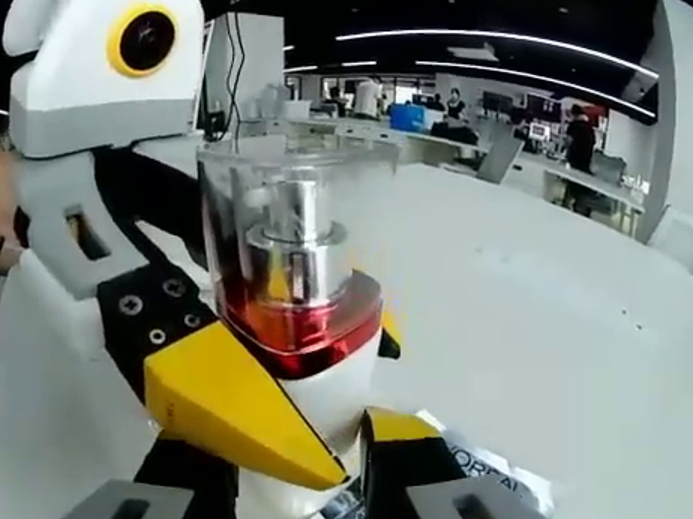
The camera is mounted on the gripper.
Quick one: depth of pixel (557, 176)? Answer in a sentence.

Pixel (557, 176) lies at roughly 1827 millimetres from the camera.

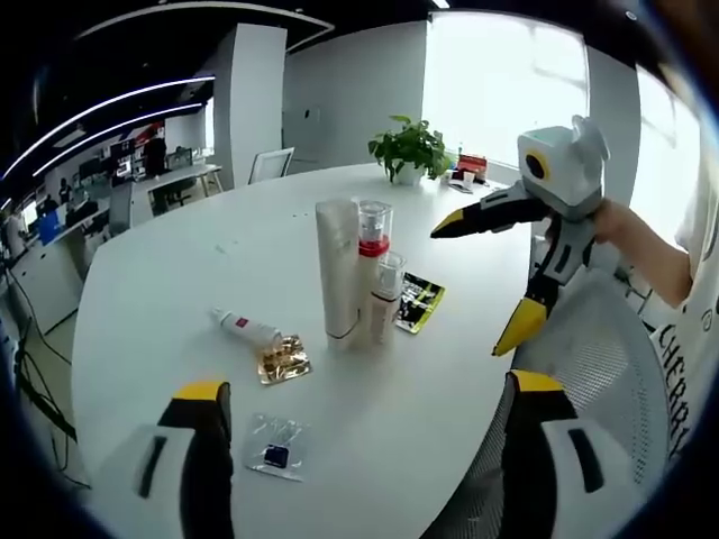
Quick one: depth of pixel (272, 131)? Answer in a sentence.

Pixel (272, 131) lies at roughly 2461 millimetres from the camera.

